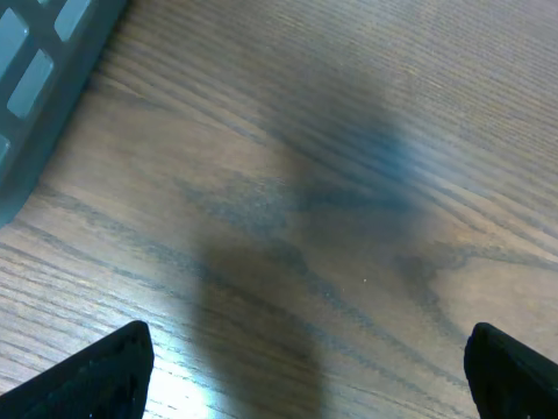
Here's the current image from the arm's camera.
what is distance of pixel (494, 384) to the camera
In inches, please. 3.1 in
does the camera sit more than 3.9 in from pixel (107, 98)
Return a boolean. true
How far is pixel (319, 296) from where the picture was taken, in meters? 0.189 m
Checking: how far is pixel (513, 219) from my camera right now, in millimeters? 207 mm
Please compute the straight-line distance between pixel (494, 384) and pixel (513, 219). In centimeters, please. 15.8 cm
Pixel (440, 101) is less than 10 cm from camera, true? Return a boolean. false
